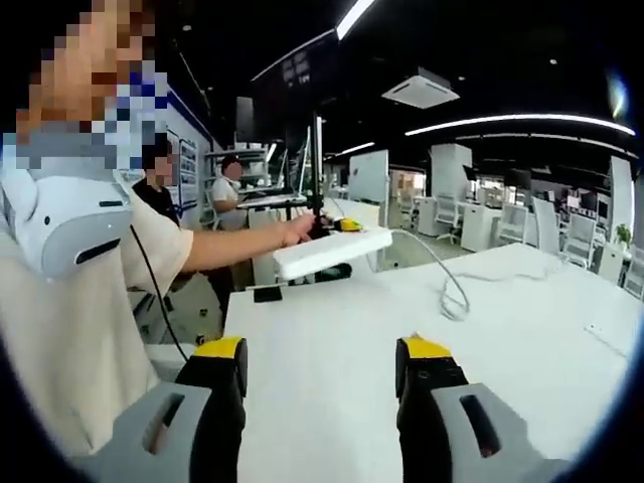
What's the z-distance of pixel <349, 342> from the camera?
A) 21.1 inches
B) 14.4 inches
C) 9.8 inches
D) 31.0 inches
C
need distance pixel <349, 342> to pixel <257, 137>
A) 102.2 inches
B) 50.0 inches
B
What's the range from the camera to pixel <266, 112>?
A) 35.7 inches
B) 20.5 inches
A
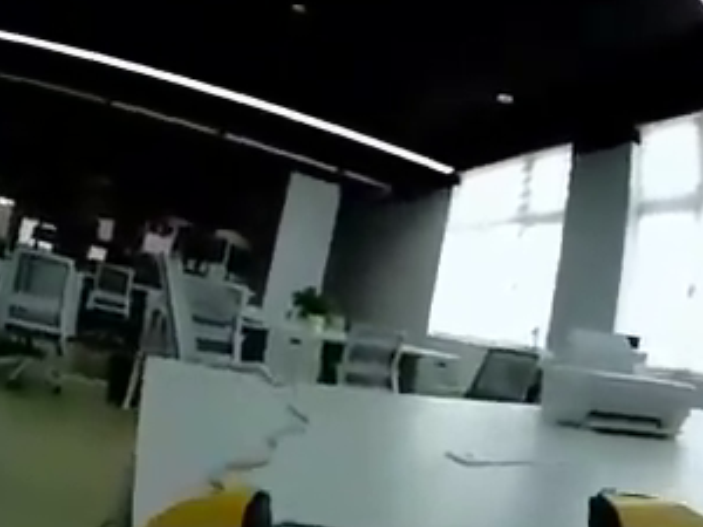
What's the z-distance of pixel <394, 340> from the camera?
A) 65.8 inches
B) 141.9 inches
B
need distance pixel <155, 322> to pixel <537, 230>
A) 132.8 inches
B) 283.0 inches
A
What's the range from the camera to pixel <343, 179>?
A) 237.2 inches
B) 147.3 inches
A
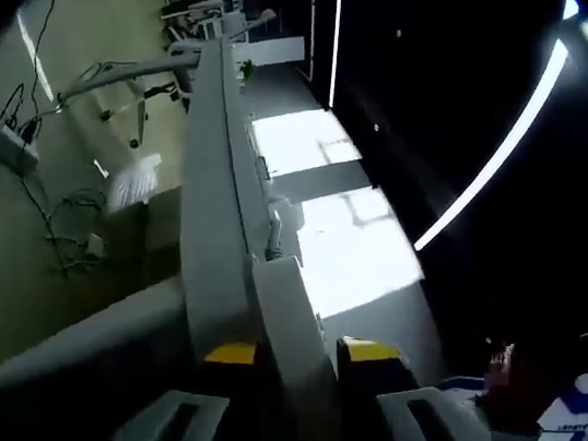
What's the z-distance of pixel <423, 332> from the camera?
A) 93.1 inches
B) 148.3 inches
A
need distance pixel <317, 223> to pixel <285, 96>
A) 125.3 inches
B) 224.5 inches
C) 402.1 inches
A
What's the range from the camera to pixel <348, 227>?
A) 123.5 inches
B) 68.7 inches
A
